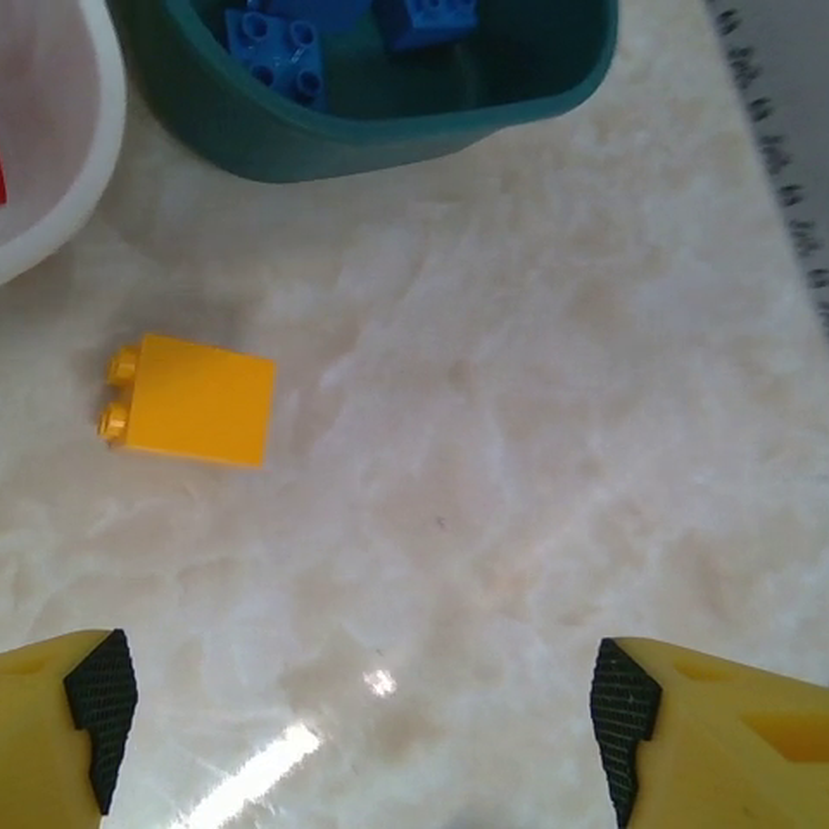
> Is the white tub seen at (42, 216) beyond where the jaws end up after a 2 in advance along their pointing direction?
yes
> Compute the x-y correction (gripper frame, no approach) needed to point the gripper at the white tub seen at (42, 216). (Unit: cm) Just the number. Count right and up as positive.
[-6.8, 4.8]
